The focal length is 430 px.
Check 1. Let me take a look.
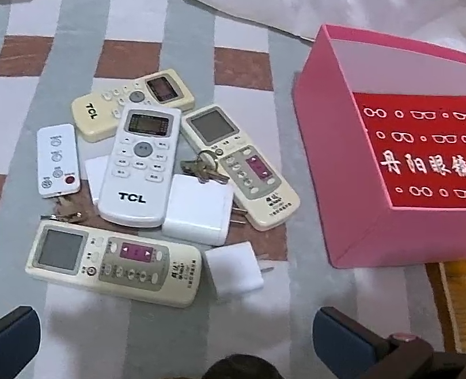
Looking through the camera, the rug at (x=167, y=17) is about 50.7 centimetres away.
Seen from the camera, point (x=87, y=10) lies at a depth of 48.5 centimetres.
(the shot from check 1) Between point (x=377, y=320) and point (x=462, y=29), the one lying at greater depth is point (x=462, y=29).
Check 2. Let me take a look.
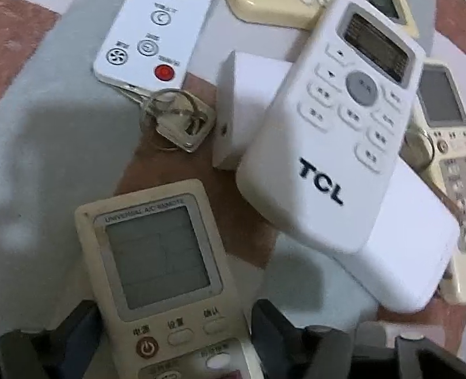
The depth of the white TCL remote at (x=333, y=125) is 16.6 centimetres.
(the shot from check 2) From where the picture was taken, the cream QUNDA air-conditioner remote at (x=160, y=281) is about 14.0 centimetres away.
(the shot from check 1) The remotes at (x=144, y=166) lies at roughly 35.9 centimetres from the camera.
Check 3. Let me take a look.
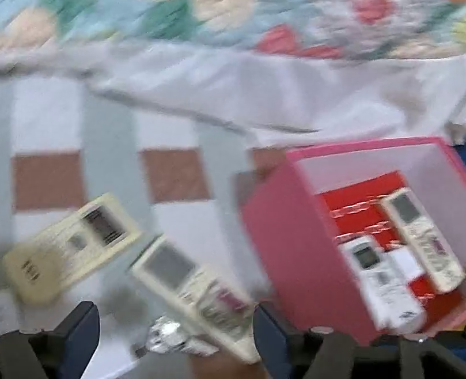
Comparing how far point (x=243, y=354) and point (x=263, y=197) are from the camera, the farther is point (x=263, y=197).
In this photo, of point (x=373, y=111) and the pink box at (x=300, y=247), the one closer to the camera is the pink box at (x=300, y=247).
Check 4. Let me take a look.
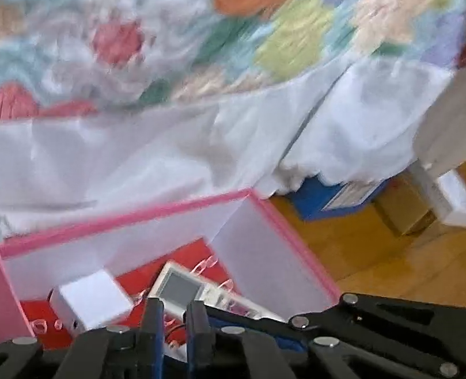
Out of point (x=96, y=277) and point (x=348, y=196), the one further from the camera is point (x=348, y=196).
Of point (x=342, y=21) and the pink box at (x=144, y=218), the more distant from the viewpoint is point (x=342, y=21).
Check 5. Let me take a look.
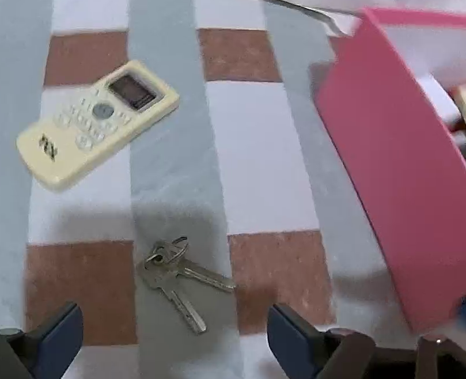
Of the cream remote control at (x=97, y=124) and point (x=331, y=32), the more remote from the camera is point (x=331, y=32).
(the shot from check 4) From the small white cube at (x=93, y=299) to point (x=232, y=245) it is 18.2 centimetres.
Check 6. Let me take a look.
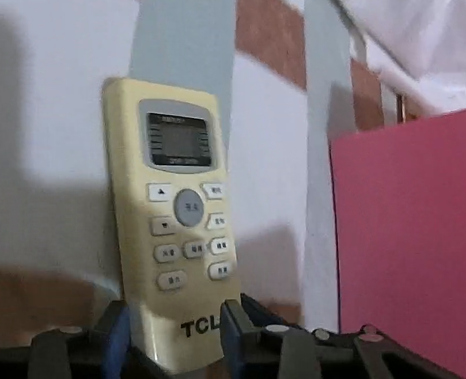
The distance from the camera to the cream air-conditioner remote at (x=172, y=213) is 16.3 centimetres.
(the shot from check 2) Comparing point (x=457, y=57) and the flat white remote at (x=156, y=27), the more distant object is point (x=457, y=57).
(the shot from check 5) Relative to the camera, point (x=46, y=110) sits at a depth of 30.9 centimetres.
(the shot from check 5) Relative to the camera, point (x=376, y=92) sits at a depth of 27.6 centimetres.
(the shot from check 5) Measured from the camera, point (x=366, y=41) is 27.3 centimetres away.
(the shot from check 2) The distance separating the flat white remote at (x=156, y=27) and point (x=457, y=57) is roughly 21.4 centimetres.
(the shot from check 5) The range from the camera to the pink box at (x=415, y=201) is 25.9 centimetres.
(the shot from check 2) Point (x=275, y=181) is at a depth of 15.1 centimetres.
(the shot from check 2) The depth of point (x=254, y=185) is 15.0 centimetres.
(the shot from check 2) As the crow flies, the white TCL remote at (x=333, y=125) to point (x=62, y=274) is 12.3 centimetres.
